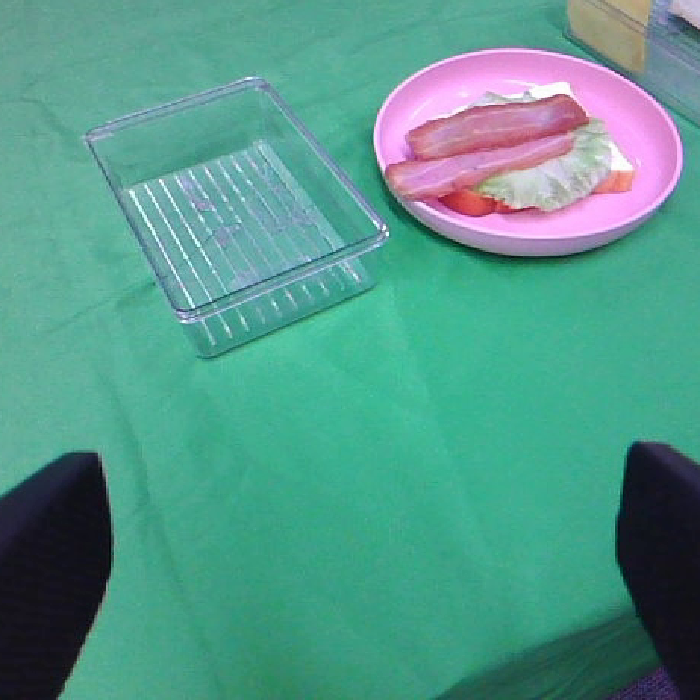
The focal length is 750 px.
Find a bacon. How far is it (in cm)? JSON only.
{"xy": [491, 125], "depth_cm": 52.5}
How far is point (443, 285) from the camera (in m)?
0.473
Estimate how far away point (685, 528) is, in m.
0.100
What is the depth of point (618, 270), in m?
0.478
